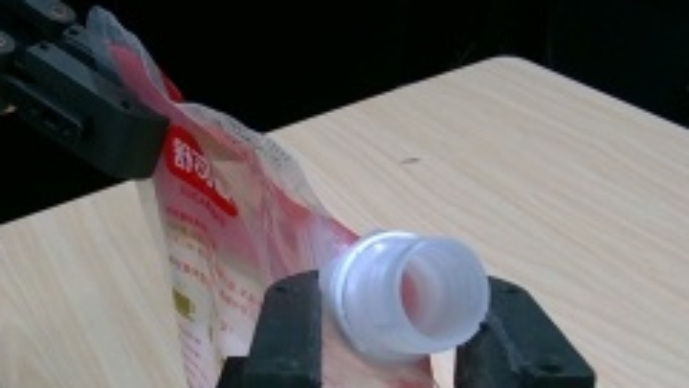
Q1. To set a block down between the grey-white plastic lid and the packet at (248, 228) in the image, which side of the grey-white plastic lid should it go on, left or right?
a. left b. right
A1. a. left

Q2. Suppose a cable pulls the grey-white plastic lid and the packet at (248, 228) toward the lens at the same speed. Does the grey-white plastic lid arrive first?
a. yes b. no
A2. a. yes

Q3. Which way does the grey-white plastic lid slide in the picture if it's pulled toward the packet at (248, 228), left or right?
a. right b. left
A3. b. left

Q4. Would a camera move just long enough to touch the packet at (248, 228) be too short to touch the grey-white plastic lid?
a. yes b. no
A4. b. no

